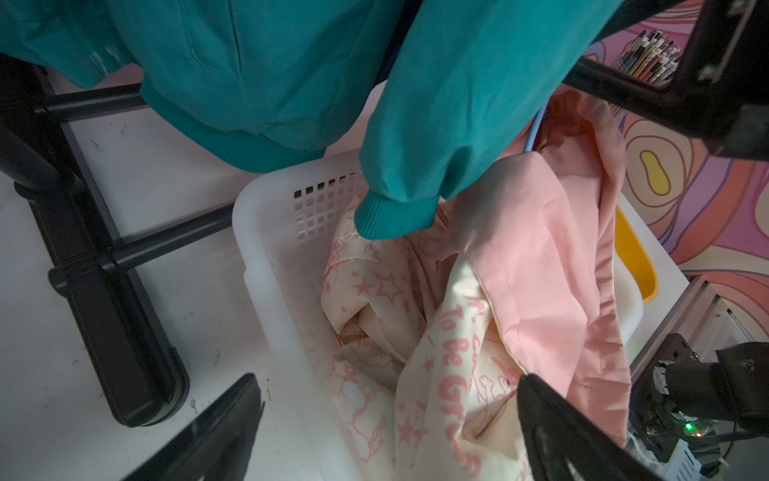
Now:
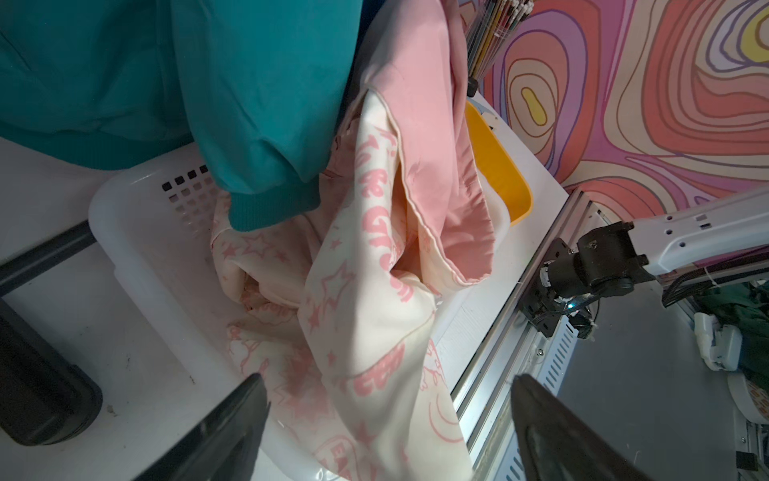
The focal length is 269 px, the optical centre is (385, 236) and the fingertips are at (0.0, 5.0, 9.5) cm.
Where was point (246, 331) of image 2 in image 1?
[362, 374]
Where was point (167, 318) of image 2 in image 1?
[281, 334]
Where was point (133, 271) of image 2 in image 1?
[260, 276]
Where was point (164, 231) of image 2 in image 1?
[282, 238]
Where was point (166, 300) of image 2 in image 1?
[284, 314]
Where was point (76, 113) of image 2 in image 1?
[259, 115]
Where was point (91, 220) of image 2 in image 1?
[234, 215]
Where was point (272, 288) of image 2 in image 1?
[389, 338]
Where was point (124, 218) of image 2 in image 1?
[260, 219]
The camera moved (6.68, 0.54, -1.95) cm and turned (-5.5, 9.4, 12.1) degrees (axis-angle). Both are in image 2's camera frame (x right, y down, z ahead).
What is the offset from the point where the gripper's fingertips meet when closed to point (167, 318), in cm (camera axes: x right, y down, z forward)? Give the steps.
Match in image 1: (281, 334)
Lens distortion: small
With the camera's turn undone = (281, 334) rotated by (5.5, -9.4, -12.1) degrees = (253, 337)
Shift in x = 253 - 167 = 86 px
Pixels from centre = 253 - 385 = -132 px
Depth = (focal length * move right - pixels from centre * move ahead) / shift = (269 * 6.68 - (-132) * (-1.95)) / 86 = (1796.92 - 257.4) / 86 = 1539.52 / 86 = 17.9 cm
Right of the camera ~ -14.6 cm
Down from the camera ~ 5.1 cm
Offset = (right, down, depth) - fingertips = (-14.6, 5.1, 17.9) - (0.0, 5.0, 9.5) = (-14.6, 0.1, 8.4) cm
Would the fingertips close on that exact spot? no
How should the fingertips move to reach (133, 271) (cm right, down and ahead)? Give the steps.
Match in image 1: (260, 276)
Lens distortion: small
With the camera's turn undone = (260, 276) rotated by (5.5, -9.4, -12.1) degrees = (214, 285)
Shift in x = 214 - 133 = 81 px
Pixels from centre = 214 - 385 = -171 px
Depth = (focal length * move right - pixels from centre * move ahead) / shift = (269 * 6.68 - (-171) * (-1.95)) / 81 = (1796.92 - 333.45) / 81 = 1463.47 / 81 = 18.1 cm
Right of the camera ~ -17.0 cm
Down from the camera ~ 2.2 cm
Offset = (right, down, depth) - fingertips = (-17.0, 2.2, 18.1) - (0.0, 5.0, 9.5) = (-17.0, -2.8, 8.6) cm
Would the fingertips close on that exact spot? no
